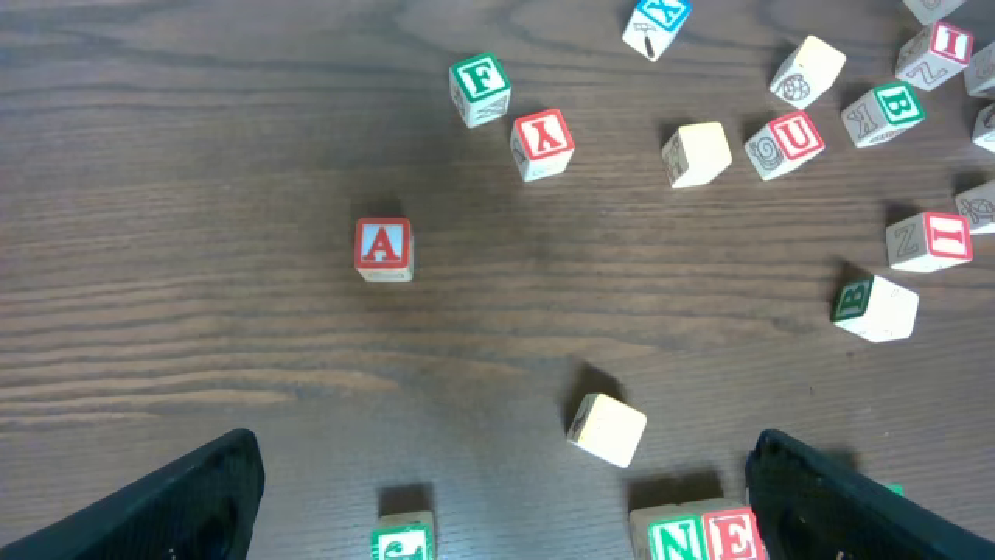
After a vertical cut through the gripper's center, which piece, right or left, should I keep to get rid of the pale cube near (876,310)?
Answer: left
To move the block near (802,80) away from the middle of the image, do I slide it left or right?
Answer: right
Trimming the image upward from its lower edge, which of the pale cube near (876,310) or the block near (802,80) is the last to be trimmed off?
Answer: the block
